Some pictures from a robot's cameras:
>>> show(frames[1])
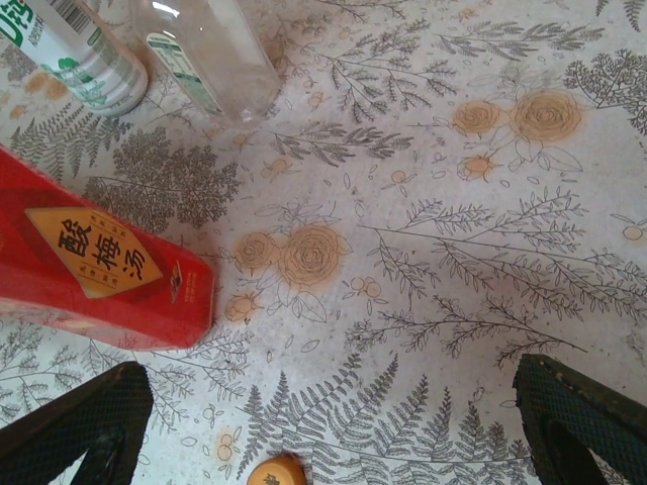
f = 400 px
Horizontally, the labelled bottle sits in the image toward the left.
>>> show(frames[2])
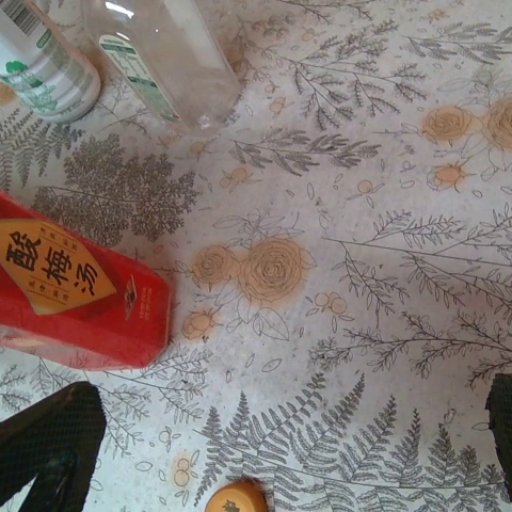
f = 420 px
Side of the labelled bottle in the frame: left.
